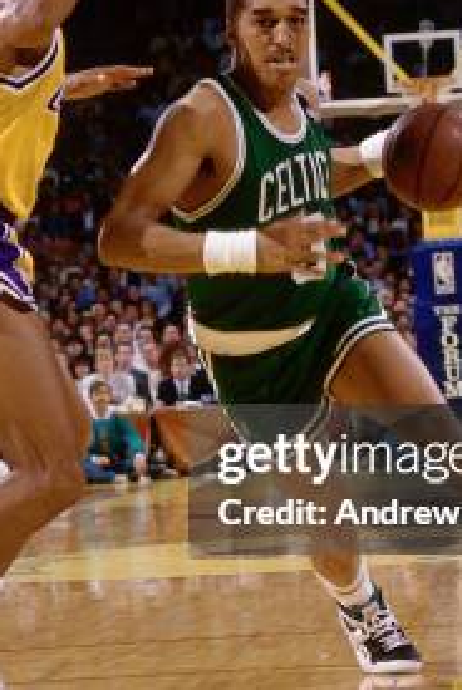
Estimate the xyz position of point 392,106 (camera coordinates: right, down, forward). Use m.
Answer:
(1.10, -1.62, 11.97)

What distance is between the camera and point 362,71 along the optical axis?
46.9 ft

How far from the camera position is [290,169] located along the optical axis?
4711 mm

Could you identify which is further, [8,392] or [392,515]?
[392,515]

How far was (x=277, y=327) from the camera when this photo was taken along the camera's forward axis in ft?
15.4

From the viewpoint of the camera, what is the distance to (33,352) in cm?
414

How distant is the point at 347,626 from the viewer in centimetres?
480

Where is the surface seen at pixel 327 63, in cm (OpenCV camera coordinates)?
(84, -244, 1529)

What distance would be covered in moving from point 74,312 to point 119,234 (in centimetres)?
1112

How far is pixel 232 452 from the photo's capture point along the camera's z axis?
11.8 m

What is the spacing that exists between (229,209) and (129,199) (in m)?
0.37

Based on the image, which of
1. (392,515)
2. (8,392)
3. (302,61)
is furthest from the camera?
(392,515)

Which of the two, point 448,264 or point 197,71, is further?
point 197,71

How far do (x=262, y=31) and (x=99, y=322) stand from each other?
32.7ft

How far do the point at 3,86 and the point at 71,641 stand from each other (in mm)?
2158

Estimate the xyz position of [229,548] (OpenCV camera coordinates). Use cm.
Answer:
(0, 97, 859)

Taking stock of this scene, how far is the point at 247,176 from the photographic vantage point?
465 centimetres

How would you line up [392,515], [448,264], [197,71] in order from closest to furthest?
[392,515] → [448,264] → [197,71]

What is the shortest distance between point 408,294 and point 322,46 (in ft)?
7.89

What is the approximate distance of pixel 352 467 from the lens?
743cm

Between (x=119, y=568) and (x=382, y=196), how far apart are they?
1128cm

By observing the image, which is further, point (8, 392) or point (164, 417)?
point (164, 417)

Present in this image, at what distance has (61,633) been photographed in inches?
231
